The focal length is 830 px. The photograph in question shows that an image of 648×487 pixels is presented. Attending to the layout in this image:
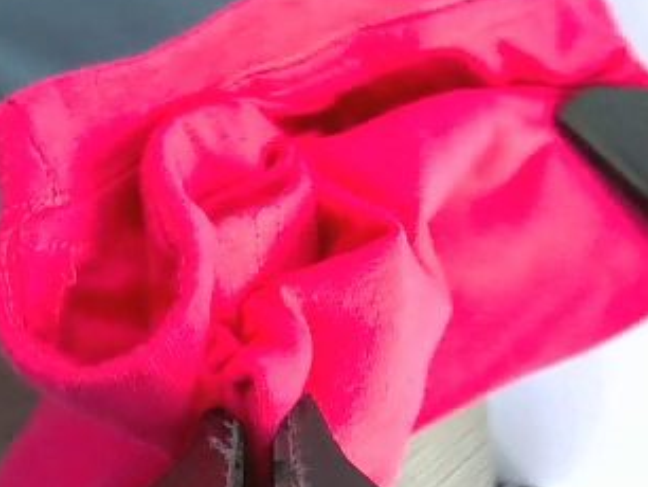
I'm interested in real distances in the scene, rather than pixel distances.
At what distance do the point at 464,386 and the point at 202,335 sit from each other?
0.09 meters

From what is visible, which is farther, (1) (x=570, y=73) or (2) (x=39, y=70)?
(2) (x=39, y=70)

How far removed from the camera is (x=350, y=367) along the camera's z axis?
138 mm

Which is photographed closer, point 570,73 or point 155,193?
point 155,193

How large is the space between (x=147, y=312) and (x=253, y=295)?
0.057ft

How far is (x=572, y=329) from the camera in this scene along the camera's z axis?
0.21 meters

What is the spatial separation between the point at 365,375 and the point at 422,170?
0.04m

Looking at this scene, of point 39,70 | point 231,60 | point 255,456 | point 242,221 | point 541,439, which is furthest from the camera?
point 541,439

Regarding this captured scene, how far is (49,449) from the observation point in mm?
148

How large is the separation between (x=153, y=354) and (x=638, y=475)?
546 millimetres

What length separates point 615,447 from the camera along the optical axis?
1.926 ft

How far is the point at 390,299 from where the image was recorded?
0.470ft

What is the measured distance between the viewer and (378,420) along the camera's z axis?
0.14m

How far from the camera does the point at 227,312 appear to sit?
130mm

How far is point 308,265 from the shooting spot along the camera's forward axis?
0.15 m

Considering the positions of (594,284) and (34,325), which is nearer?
(34,325)

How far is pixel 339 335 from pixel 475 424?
1.411 ft

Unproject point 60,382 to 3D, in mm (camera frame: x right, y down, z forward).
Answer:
(-38, 20, 116)

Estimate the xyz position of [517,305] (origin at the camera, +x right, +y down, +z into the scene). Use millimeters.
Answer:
(46, 15, 202)

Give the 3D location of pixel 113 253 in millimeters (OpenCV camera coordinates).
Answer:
(-35, 2, 137)

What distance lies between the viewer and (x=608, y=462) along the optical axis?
0.59 m

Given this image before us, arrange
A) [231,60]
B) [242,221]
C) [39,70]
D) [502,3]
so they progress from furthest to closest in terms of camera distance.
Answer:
[39,70] → [502,3] → [231,60] → [242,221]

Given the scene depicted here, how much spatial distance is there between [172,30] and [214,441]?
24.7cm
